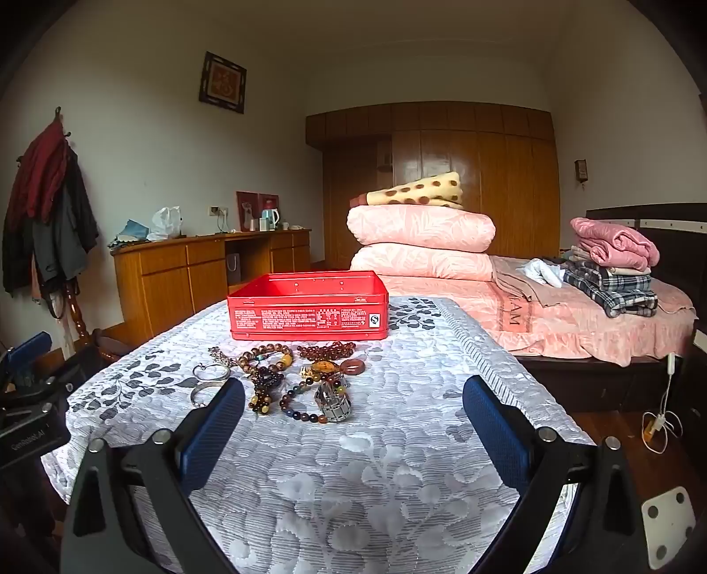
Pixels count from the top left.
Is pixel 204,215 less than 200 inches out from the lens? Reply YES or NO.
YES
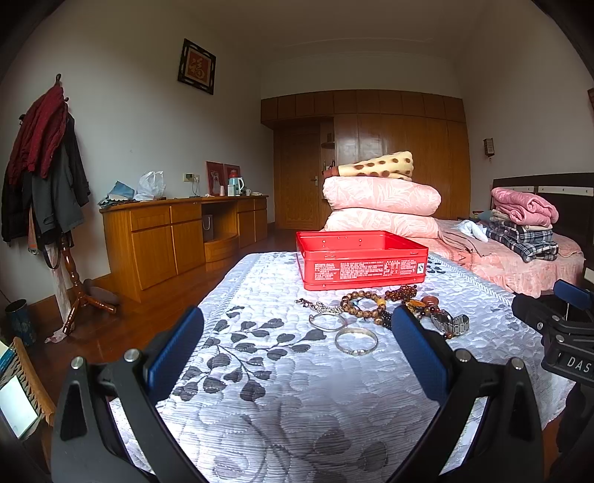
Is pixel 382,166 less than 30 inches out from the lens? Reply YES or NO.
NO
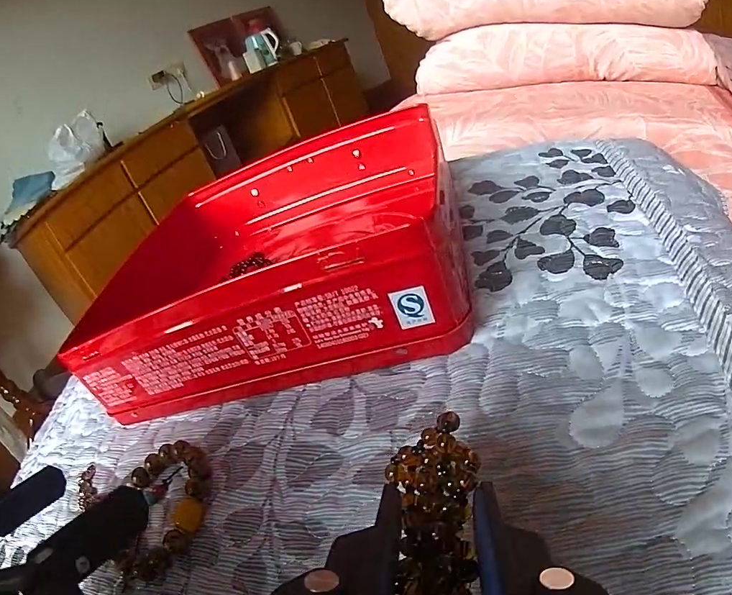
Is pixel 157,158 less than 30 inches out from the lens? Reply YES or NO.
NO
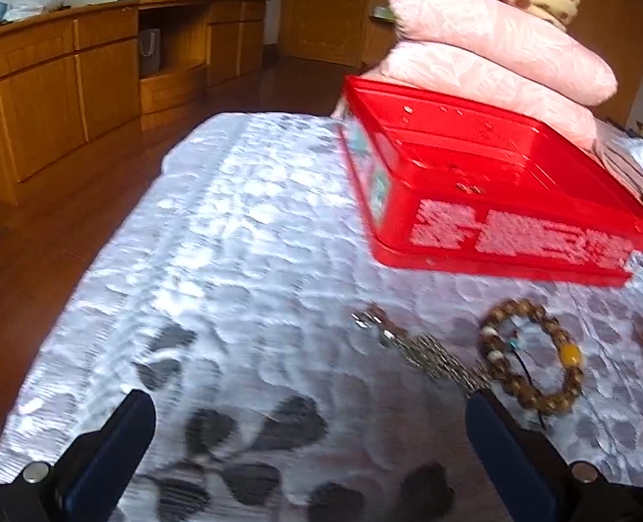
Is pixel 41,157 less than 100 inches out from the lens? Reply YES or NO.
YES
